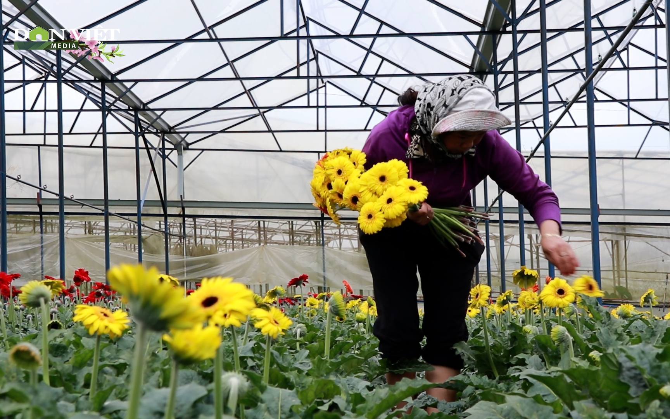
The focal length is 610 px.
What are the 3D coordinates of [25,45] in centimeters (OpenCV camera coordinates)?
(-428, -227, 845)

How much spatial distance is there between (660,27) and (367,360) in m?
8.72

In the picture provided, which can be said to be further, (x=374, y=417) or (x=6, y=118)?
(x=6, y=118)

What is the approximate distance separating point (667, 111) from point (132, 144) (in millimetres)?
10940

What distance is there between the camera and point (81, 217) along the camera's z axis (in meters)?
14.0

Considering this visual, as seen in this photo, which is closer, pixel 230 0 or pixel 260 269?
pixel 230 0

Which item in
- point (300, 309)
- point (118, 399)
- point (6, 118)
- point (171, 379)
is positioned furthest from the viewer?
point (6, 118)

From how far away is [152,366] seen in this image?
1400mm

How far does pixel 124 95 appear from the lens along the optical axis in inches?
404

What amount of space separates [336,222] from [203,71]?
8.59 metres

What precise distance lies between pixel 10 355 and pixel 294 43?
32.3ft

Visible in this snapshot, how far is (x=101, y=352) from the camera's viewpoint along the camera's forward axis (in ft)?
5.34

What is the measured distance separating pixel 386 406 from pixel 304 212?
12.7m

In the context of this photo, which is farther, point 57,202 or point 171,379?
point 57,202

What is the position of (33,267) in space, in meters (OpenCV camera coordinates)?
(-6.20, 1.18, 12.55)

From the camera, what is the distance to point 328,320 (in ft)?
5.23

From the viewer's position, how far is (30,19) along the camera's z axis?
24.6 ft

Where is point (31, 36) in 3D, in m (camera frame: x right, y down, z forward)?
(-4.08, -2.33, 8.20)

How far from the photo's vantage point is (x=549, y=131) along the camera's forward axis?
3.88 meters

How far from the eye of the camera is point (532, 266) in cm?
1293

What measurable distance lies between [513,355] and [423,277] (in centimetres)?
49

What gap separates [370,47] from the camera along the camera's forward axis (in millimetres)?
9461

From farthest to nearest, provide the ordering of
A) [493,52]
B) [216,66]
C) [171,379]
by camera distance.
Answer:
[216,66], [493,52], [171,379]
